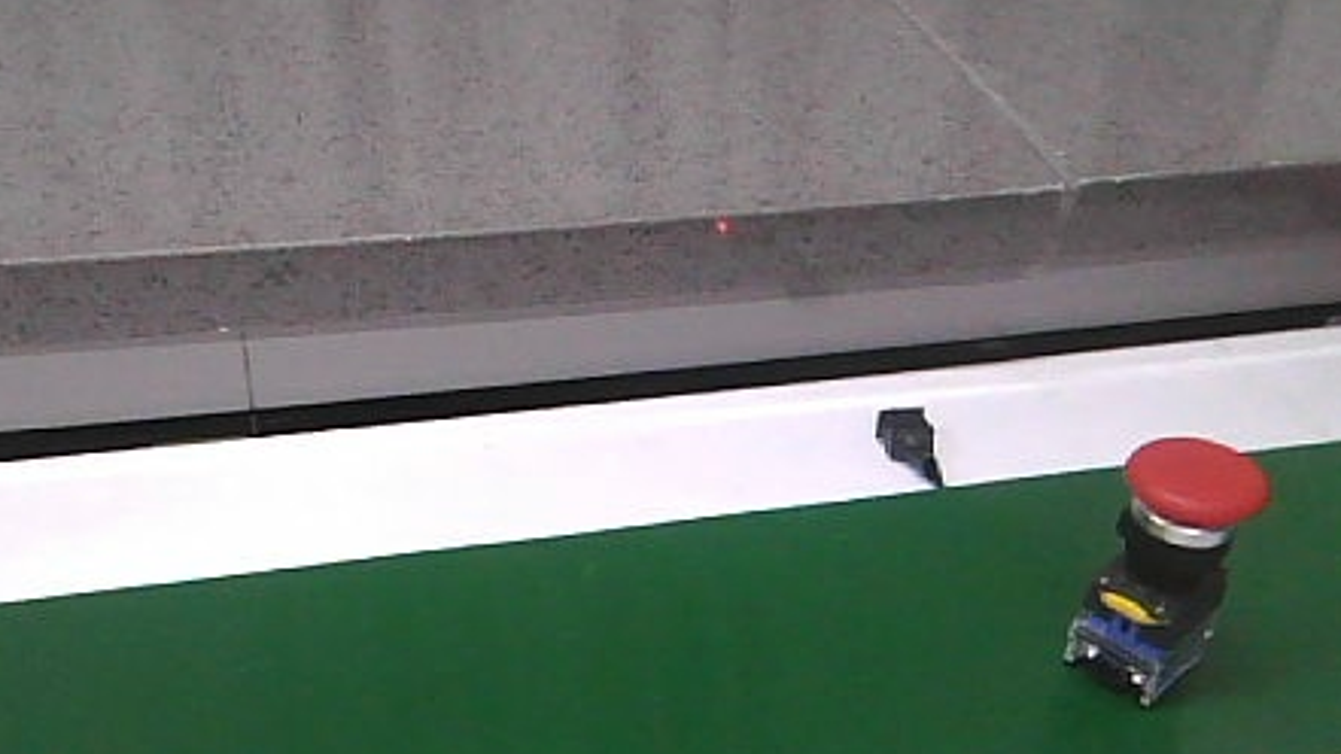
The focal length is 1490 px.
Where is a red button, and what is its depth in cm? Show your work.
Pixel: (1196, 481)
Edges: (1132, 483), (1269, 483)
Span in pixels = 1269 − 1132 = 137 px
Real span ≈ 3.7 cm
Distance = focal length × real span / span in pixels = 1490 × 3.7 / 137 = 40.2 cm
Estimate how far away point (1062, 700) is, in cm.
45.5
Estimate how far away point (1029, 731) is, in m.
0.446
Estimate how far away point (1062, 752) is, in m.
0.439
